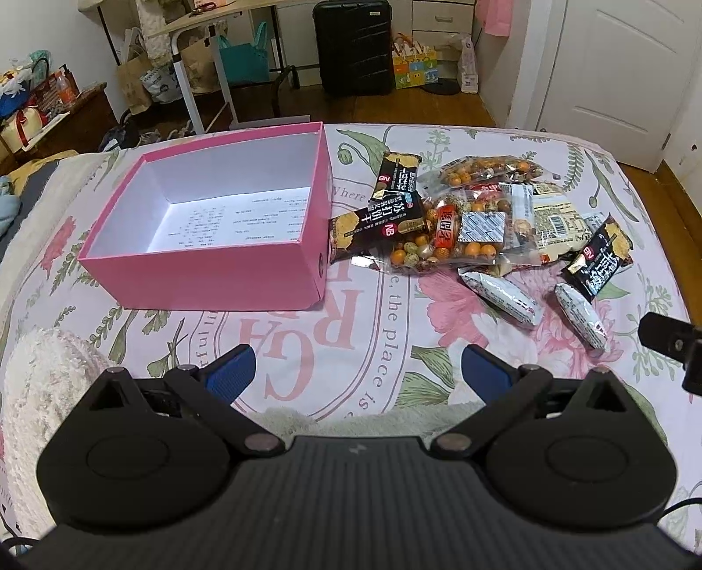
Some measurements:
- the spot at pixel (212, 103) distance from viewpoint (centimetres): 138
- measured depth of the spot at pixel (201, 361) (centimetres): 32
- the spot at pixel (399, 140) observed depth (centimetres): 54
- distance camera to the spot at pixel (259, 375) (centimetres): 31
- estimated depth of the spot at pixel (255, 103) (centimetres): 141
